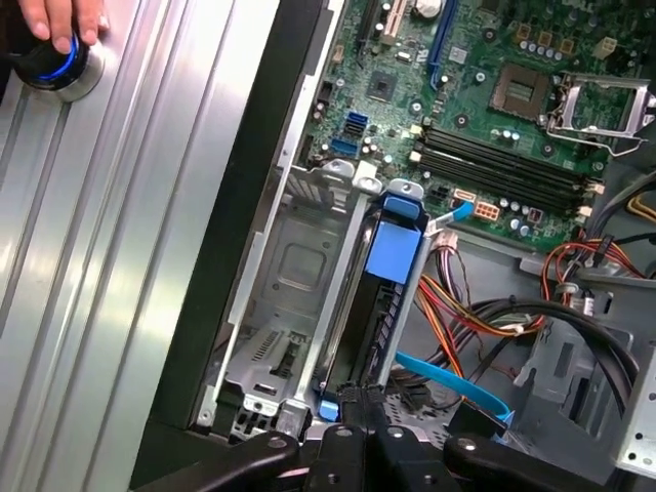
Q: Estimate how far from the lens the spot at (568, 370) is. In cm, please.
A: 29.2 cm.
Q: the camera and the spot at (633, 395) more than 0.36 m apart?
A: No
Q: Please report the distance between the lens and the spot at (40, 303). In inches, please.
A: Looks like 14.3 in.
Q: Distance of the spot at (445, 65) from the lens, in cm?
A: Estimated at 33.6 cm.
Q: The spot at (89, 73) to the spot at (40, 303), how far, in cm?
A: The distance is about 21.0 cm.
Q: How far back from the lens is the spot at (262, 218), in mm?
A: 187 mm, roughly.
